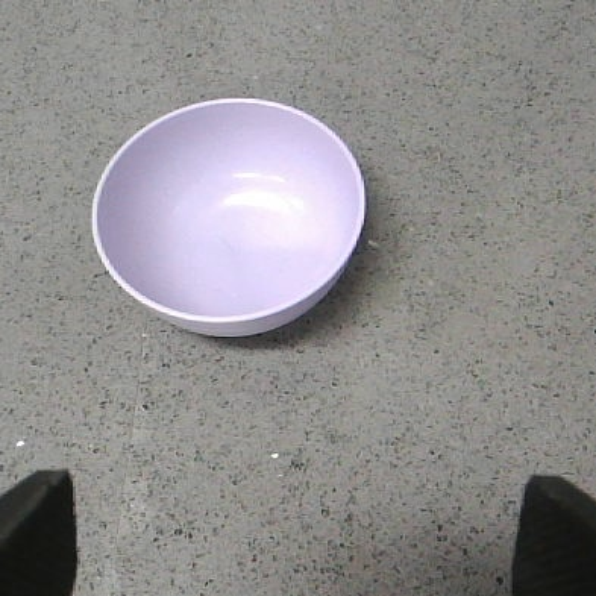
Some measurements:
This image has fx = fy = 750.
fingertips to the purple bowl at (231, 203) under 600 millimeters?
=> Yes
